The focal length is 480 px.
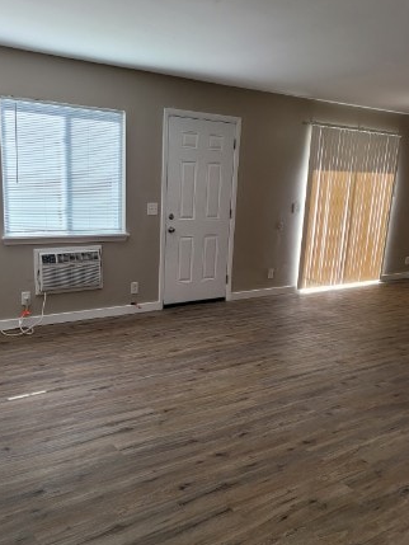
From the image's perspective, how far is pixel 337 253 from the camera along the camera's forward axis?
23.3 feet

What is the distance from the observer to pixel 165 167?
525 centimetres

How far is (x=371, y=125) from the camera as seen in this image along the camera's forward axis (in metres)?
7.10

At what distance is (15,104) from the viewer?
4.25 metres

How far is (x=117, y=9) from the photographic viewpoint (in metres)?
3.08

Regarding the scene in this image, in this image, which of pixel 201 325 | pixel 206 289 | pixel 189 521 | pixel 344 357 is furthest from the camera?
pixel 206 289

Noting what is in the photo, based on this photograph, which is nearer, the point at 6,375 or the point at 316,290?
the point at 6,375

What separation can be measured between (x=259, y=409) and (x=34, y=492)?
1.51 metres

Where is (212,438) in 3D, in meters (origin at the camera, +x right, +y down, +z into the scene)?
(0.05, 0.96, 2.73)

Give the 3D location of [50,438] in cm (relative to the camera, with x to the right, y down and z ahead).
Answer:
(-88, 95, 264)

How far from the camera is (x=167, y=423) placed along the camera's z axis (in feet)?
9.46

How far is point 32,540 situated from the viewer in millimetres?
1853

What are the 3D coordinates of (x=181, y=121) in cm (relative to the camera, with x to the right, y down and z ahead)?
(-26, -161, 528)

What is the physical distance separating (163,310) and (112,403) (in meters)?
2.38

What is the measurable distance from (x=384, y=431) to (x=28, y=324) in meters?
3.26

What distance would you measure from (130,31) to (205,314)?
293 cm

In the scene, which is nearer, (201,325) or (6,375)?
(6,375)

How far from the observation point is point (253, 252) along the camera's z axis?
623 cm

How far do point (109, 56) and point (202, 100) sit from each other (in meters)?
1.35

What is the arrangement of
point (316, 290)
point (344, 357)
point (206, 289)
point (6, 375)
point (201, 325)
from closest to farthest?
1. point (6, 375)
2. point (344, 357)
3. point (201, 325)
4. point (206, 289)
5. point (316, 290)

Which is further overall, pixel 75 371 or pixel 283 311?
pixel 283 311

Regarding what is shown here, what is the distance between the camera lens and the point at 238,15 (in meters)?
3.15

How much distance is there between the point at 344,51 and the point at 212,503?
347 cm
